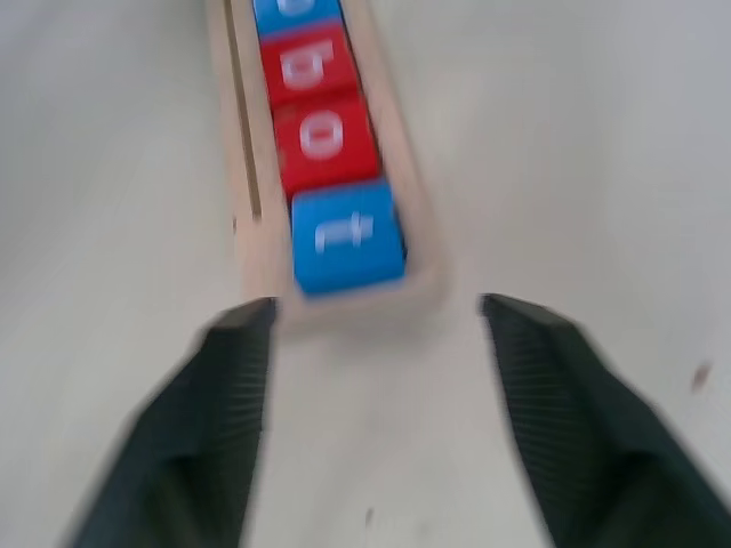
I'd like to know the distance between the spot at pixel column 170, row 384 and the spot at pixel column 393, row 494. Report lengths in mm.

79 mm or so.

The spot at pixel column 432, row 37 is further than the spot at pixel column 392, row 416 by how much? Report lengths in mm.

Depth difference is 43 mm.

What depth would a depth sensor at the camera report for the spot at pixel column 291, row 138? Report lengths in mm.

140 mm.

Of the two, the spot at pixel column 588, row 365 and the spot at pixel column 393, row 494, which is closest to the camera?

That would be the spot at pixel column 588, row 365.

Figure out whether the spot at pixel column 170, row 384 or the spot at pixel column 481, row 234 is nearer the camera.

The spot at pixel column 170, row 384 is closer.

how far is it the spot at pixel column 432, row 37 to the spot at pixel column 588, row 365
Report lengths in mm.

Somewhere around 145 mm.

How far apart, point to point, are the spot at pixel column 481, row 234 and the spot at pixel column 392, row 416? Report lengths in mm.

Roughly 62 mm in a straight line.

